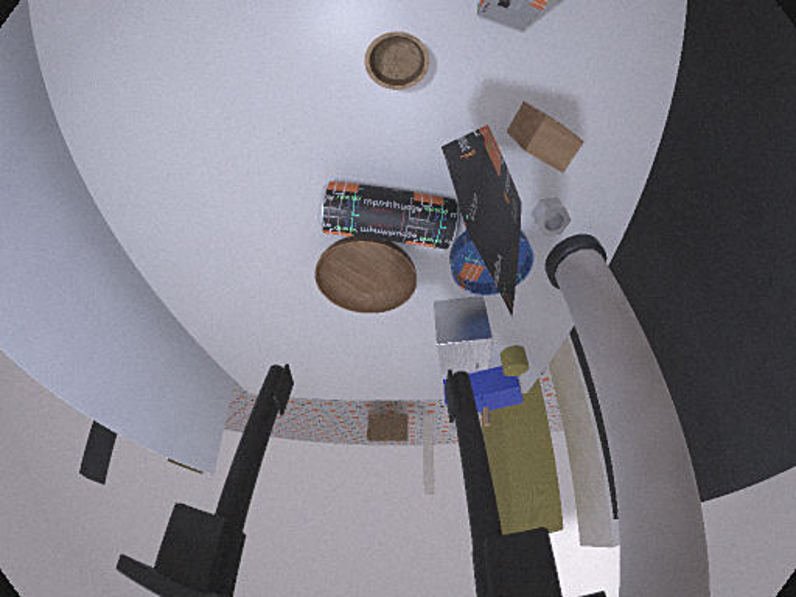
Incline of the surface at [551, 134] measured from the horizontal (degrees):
0
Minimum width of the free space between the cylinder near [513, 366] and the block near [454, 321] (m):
0.09
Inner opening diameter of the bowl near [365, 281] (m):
0.12
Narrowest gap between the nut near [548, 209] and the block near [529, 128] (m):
0.06
